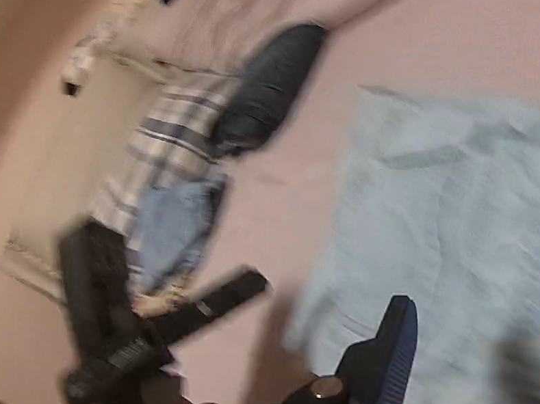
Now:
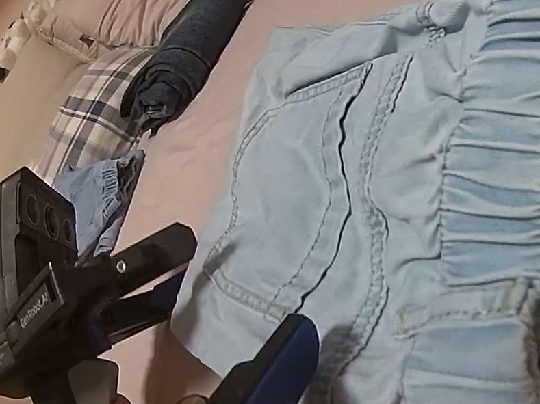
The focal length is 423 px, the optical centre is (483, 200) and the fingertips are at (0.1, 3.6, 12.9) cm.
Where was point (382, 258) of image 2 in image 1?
[475, 309]
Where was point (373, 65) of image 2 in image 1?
[463, 154]
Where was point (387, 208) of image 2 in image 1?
[479, 274]
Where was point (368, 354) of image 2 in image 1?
[462, 371]
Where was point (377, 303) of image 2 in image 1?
[472, 339]
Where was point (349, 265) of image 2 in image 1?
[450, 313]
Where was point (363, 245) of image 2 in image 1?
[460, 299]
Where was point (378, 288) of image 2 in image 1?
[472, 329]
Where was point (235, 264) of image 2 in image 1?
[350, 304]
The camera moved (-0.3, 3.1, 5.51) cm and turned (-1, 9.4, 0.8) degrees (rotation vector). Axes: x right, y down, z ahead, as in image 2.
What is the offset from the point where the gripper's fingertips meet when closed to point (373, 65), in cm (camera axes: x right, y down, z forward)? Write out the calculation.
In image 1: (463, 154)
Lens distortion: too large to triangulate
Depth ≈ 16.0 cm
Right of the camera ≈ -4.4 cm
Down from the camera ≈ -5.4 cm
Offset = (right, down, depth) - fingertips = (-4.4, -5.4, 16.0) - (0.1, 3.6, 12.9) = (-4.5, -9.0, 3.1) cm
Between the fingers? no
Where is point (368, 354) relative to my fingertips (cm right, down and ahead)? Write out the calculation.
In image 1: (462, 371)
Lens distortion: too large to triangulate
Depth ≈ 11.2 cm
Right of the camera ≈ -3.3 cm
Down from the camera ≈ 4.4 cm
Offset = (right, down, depth) - fingertips = (-3.3, 4.4, 11.2) - (0.1, 3.6, 12.9) = (-3.4, 0.8, -1.7) cm
Between the fingers? maybe
